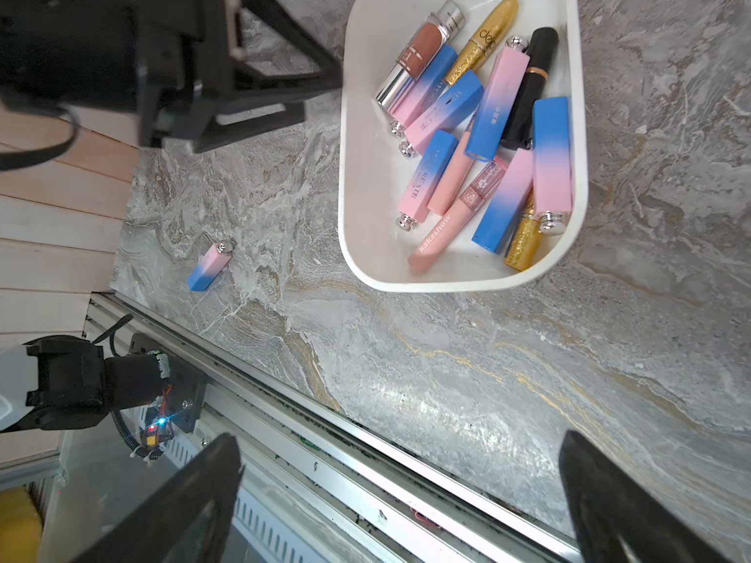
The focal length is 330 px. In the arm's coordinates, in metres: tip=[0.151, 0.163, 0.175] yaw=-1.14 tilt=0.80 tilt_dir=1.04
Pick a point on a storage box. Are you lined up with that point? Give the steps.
Storage box: at (357, 202)
Going straight down, the gripper lands at: (525, 376)
Offset right in the picture ≈ -0.112 m
Offset up in the picture ≈ 0.124 m
Picture right, in the arm's axes = (cos(yaw), sin(yaw)) = (cos(-1.14), sin(-1.14)) = (0.418, -0.909)
Picture up, in the arm's axes = (-sin(yaw), cos(yaw)) = (0.909, 0.418)
Move = offset right × picture right + offset up × picture up = -0.112 × (0.418, -0.909) + 0.124 × (0.909, 0.418) = (0.066, 0.154) m
Target = tip + move = (0.151, 0.163) + (0.066, 0.154) = (0.217, 0.317) m
Distance to move = √(0.066² + 0.154²) = 0.168 m
Lined up (within 0.02 m)? 0.168 ≥ 0.02, so no
